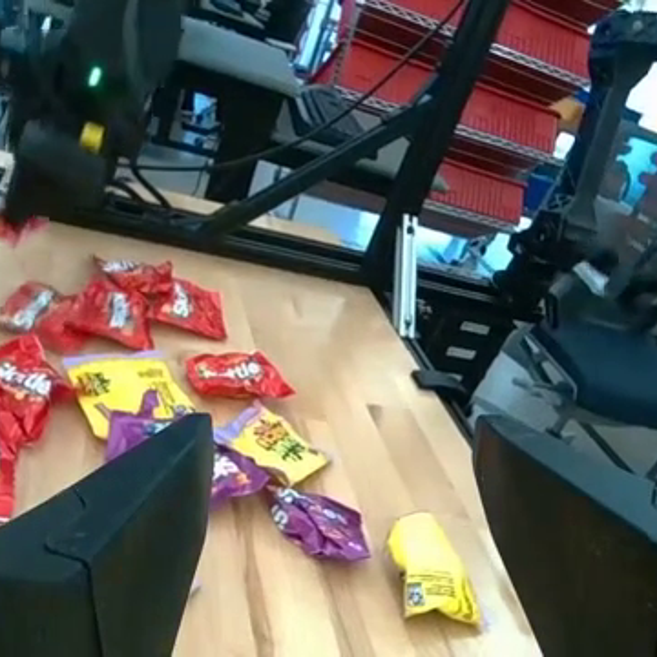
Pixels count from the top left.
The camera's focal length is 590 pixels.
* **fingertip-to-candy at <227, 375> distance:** 0.375 m
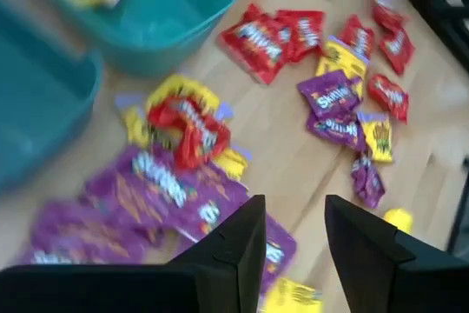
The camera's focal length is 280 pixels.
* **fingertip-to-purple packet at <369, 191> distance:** 0.284 m
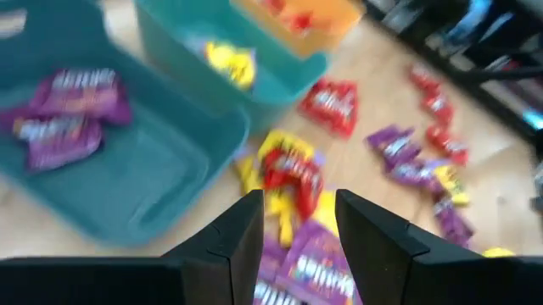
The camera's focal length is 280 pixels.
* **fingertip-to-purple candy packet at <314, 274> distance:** 0.159 m
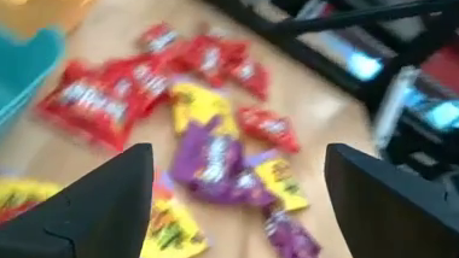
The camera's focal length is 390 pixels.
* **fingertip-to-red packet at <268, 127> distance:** 0.373 m
